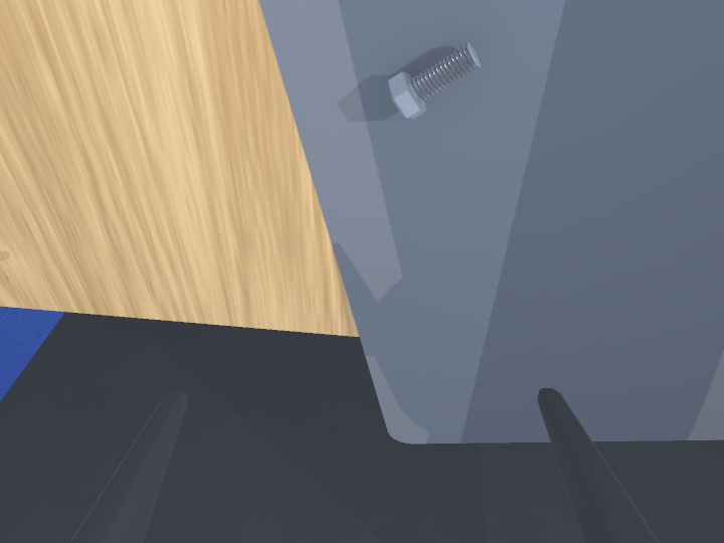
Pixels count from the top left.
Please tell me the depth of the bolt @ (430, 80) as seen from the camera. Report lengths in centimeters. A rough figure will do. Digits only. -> 20
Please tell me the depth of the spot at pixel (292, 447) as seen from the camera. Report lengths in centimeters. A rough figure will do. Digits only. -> 65
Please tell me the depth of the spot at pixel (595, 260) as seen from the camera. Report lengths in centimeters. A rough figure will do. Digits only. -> 26
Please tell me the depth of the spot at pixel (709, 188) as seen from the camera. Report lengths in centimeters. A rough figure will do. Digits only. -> 22
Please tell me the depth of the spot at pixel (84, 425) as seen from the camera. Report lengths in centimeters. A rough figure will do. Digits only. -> 67
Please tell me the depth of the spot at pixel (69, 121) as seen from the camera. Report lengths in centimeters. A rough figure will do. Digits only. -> 24
